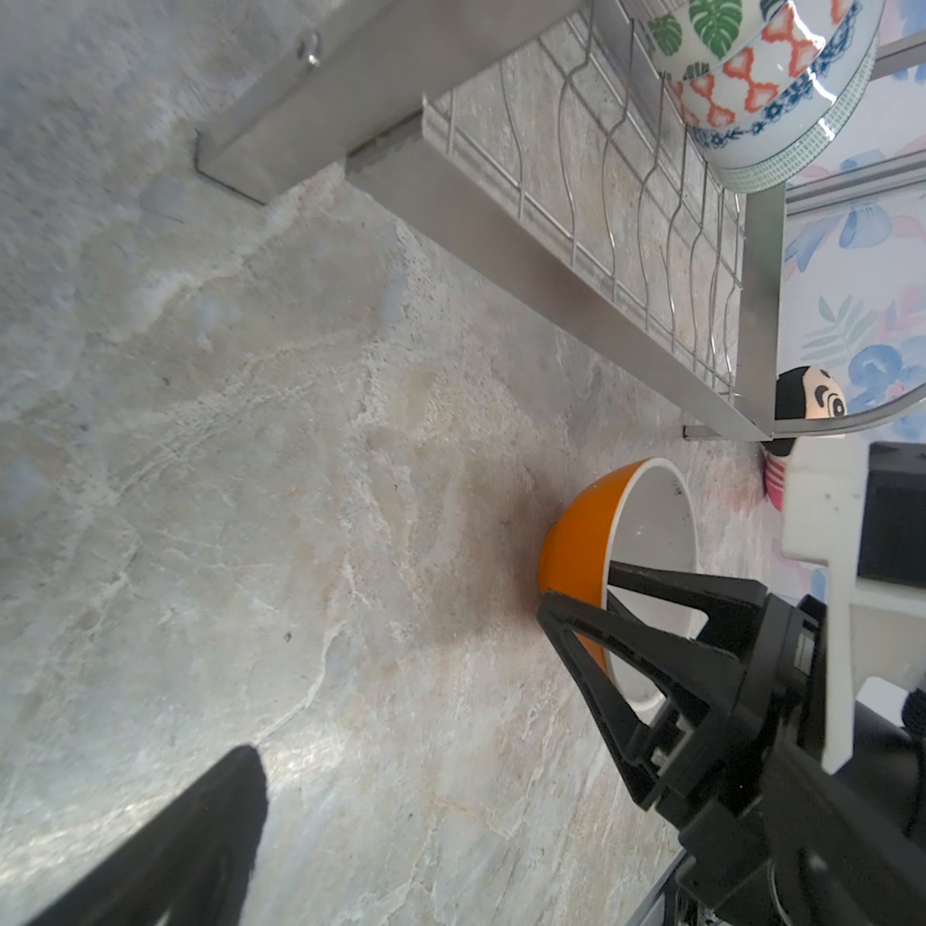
The bowl at pixel <602, 532>: how far in front of the fingers, along the direction the hand points? (Unit: millimetres) Format: JSON
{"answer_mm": 134}
Hey, is the hand aimed at the bowl at pixel <602, 532> to within about 30 mm? Format: JSON
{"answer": false}
